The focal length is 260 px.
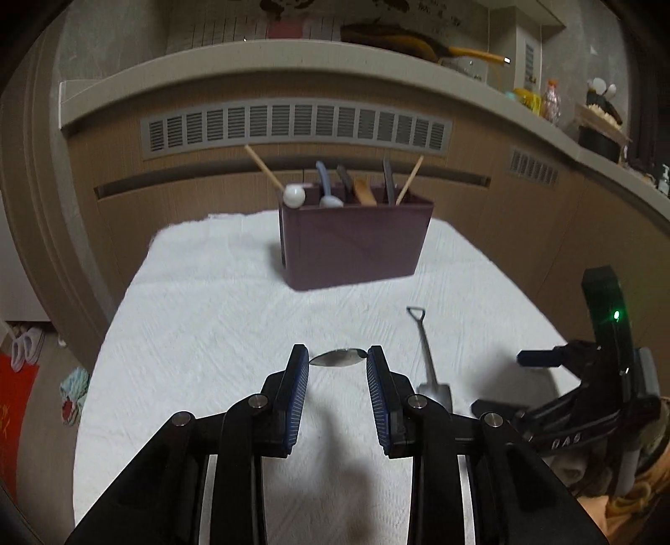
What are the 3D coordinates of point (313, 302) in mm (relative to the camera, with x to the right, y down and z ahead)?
(-26, 21, 296)

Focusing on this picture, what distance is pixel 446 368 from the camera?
0.756 feet

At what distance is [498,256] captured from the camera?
2.186 ft

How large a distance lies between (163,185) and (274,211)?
0.743 feet

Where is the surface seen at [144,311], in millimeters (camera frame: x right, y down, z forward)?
(-235, 34, 250)

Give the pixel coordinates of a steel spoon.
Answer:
(338,358)

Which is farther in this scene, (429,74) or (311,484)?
(429,74)

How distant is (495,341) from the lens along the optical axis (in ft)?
0.855

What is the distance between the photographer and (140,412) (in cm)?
15.6

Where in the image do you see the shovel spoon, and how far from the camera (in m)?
(426,351), 0.247 m

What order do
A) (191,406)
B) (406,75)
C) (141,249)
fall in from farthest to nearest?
1. (141,249)
2. (406,75)
3. (191,406)

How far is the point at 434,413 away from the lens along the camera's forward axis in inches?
2.67

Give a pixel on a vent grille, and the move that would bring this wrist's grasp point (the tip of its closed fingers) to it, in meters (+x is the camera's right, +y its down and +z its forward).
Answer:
(293,125), offset (-0.072, -0.301, 0.242)

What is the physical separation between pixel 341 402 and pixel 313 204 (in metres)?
0.237

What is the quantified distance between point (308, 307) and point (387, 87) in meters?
0.402

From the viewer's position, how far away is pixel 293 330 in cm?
25.7

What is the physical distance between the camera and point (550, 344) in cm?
25.5

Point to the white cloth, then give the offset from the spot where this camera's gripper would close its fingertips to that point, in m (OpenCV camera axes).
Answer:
(209, 314), offset (-0.141, 0.000, 0.130)

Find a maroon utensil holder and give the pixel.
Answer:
(356, 242)

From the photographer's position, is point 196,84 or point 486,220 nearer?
point 196,84

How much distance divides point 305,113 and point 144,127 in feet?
0.962

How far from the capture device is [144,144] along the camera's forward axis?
0.312 m

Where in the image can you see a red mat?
(16, 402)
